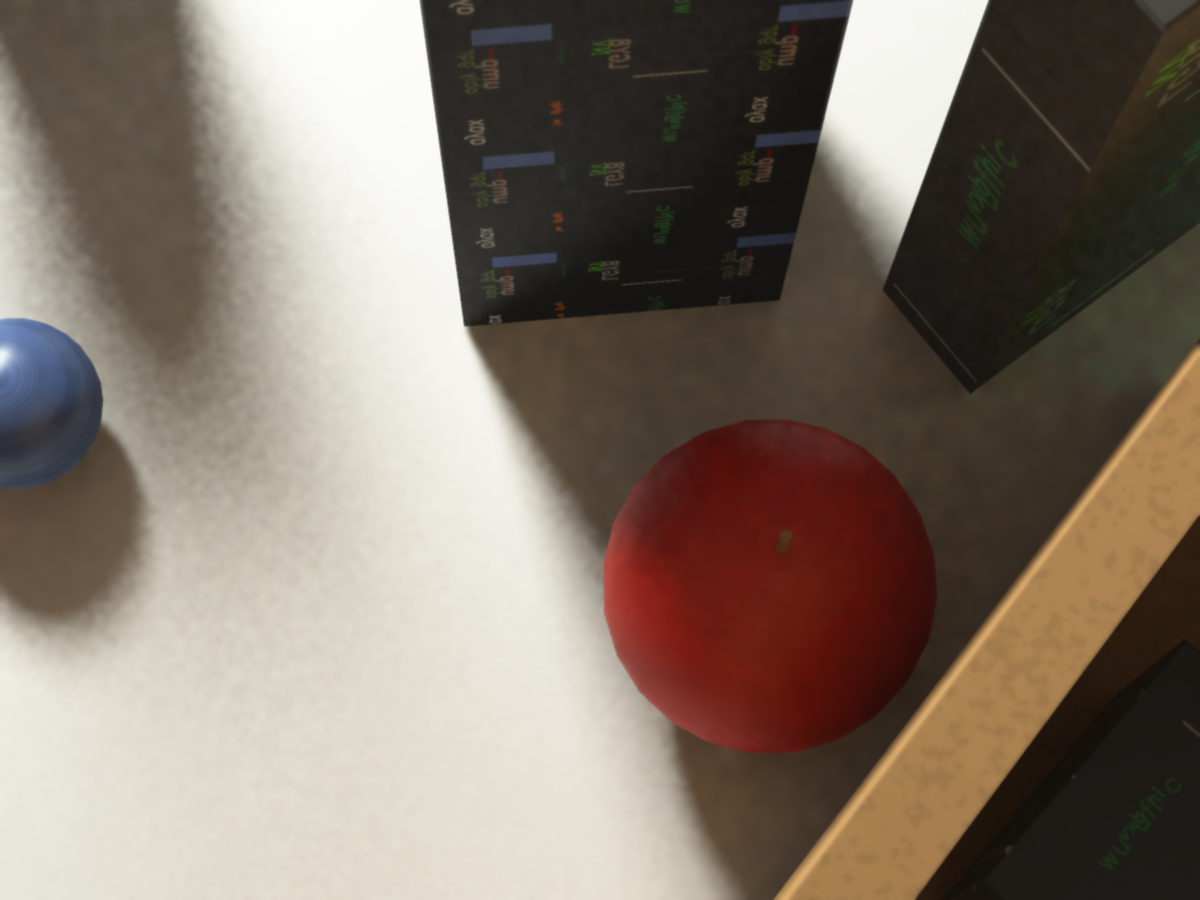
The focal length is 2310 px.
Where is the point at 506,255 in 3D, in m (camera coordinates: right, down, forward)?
(-0.021, -0.044, 0.521)

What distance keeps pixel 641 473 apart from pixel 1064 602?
0.788ft

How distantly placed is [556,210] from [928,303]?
10.1 cm

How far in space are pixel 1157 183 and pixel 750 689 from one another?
5.41 inches

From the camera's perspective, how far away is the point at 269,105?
58.1 centimetres

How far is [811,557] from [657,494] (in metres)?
0.038

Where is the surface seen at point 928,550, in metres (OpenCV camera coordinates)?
(0.071, 0.022, 0.499)

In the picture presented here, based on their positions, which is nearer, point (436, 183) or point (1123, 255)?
point (1123, 255)

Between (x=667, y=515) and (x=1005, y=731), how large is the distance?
180 millimetres

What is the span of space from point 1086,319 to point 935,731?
10.67 inches

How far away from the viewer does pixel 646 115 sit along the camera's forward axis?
1.495 ft

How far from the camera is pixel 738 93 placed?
450 millimetres

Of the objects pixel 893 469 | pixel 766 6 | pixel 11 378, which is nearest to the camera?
pixel 766 6

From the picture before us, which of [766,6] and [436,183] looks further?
[436,183]

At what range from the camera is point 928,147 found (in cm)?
57.9

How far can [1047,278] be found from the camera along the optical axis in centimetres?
49.7

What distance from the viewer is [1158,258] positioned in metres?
0.572

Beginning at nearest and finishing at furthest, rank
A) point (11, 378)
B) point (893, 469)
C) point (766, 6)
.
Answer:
point (766, 6), point (11, 378), point (893, 469)

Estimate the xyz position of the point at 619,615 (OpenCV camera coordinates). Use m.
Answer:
(0.004, 0.036, 0.497)

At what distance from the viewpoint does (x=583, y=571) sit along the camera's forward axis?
1.796 ft

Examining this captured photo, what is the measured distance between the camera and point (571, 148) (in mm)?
468

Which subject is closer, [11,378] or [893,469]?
[11,378]

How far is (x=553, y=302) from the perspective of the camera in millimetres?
553
